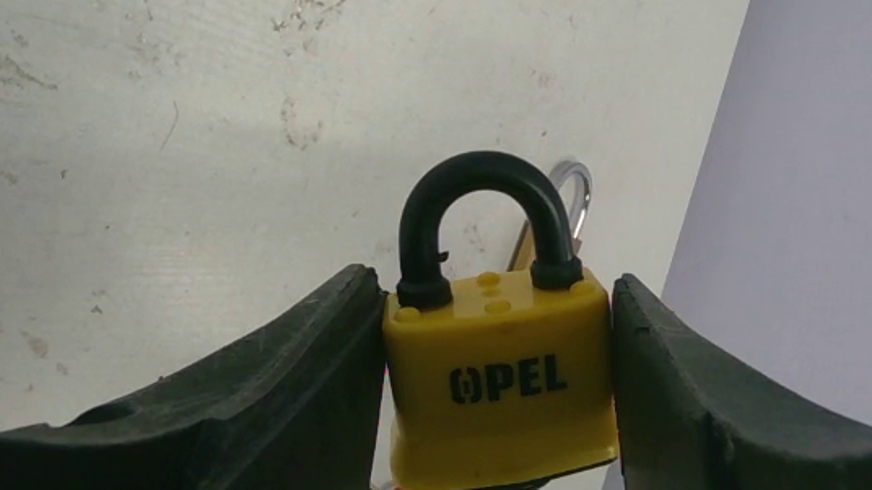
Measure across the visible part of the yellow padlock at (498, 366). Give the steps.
Real size ≈ 6.3 cm
Edge pixels: (485, 151), (506, 486)
Apparent size = sqrt((506 - 485)^2 + (486 - 151)^2) = 336 px
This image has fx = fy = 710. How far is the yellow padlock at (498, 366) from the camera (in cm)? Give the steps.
Distance from the camera = focal length * real size / apparent size = 710 * 6.3 / 336 = 13.3 cm
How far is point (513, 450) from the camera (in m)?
0.132
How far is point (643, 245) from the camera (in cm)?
65.2
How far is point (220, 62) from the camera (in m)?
0.260
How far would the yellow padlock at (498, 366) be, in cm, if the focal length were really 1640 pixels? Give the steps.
Distance from the camera = focal length * real size / apparent size = 1640 * 6.3 / 336 = 30.8 cm
